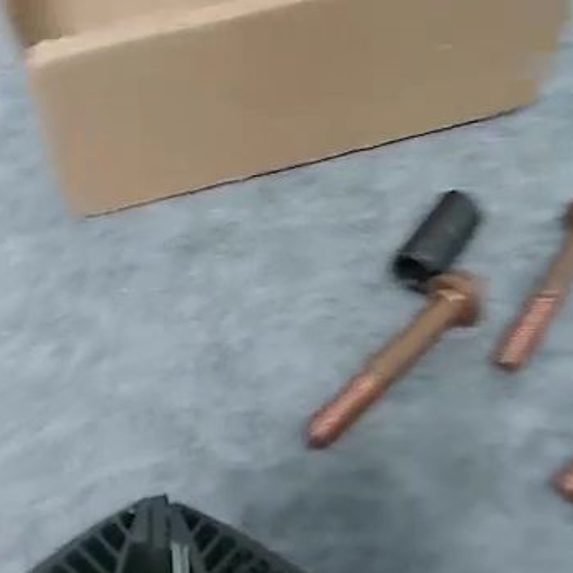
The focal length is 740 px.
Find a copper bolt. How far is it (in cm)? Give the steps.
Location: (454, 298)
Edges: (308, 423), (476, 282)
Apparent size = √((476 − 308)² + (423 − 282)²) = 219 px
Physical size ≈ 7.0 cm
Depth = focal length × physical size / apparent size = 740 × 7.0 / 219 = 23.7 cm
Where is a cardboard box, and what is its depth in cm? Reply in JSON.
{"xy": [171, 97], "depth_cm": 23.6}
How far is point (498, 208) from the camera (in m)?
0.269
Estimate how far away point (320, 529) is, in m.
0.212
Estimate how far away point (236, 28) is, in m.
0.223
